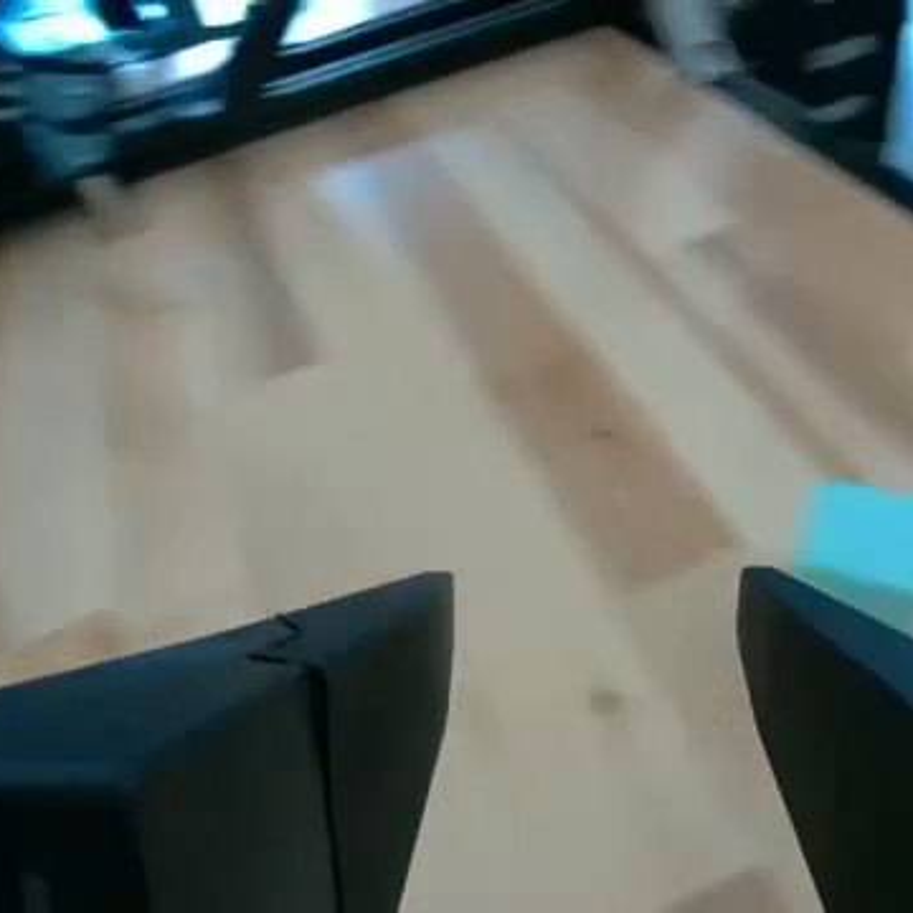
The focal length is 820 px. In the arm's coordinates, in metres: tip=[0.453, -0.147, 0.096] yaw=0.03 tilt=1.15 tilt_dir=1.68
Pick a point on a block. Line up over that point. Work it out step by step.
Block: at (873, 536)
Spot straight below the gripper: (639, 871)
Gap right in the picture: about 0.062 m
Gap up in the picture: about 0.058 m
Picture right, in the arm's axes = (cos(yaw), sin(yaw)) = (cos(0.03), sin(0.03)) = (1.000, 0.030)
Picture up, in the arm's axes = (-sin(yaw), cos(yaw)) = (-0.030, 1.000)
Move = gap right * picture right + gap up * picture up = 0.062 * (1.000, 0.030) + 0.058 * (-0.030, 1.000) = (0.060, 0.060) m
New position = tip + move = (0.453, -0.147) + (0.060, 0.060) = (0.513, -0.087) m
Length of the move = sqrt(0.060^2 + 0.060^2) = 0.085 m
Lined up before moving (within 0.02 m)? 0.085 >= 0.02, so no
